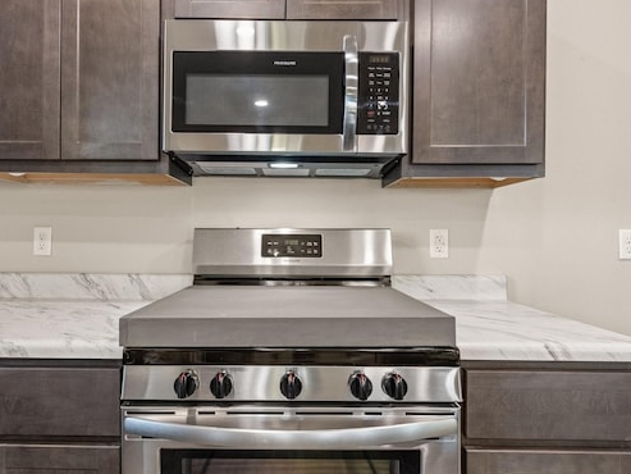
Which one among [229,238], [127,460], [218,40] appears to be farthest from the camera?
[229,238]

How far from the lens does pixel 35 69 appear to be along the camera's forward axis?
4.91 feet

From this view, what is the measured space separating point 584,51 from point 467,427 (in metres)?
1.53

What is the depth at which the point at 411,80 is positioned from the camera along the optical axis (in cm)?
158

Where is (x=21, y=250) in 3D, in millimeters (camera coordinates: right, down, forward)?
(-1154, 53, 1852)

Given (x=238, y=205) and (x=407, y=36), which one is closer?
(x=407, y=36)

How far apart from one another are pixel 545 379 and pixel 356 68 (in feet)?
3.31

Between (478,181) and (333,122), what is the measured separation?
0.67 meters

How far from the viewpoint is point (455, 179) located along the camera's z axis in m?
1.84

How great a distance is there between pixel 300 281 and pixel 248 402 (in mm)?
705

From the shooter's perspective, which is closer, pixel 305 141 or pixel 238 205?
pixel 305 141

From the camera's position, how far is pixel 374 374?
117cm

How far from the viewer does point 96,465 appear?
1.14 m

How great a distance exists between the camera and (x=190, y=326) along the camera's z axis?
115cm

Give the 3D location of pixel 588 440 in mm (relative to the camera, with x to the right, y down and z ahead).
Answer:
(649, 485, 1214)

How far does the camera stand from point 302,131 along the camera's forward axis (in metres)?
1.52

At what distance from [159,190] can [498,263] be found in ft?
4.44

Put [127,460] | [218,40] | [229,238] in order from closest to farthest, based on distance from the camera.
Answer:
[127,460] → [218,40] → [229,238]

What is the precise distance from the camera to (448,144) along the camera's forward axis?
158 cm

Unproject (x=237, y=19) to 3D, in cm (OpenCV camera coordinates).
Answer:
(-25, -68, 152)

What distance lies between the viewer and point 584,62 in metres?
1.94

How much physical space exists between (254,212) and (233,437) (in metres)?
0.96

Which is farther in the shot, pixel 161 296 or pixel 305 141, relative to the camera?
pixel 161 296
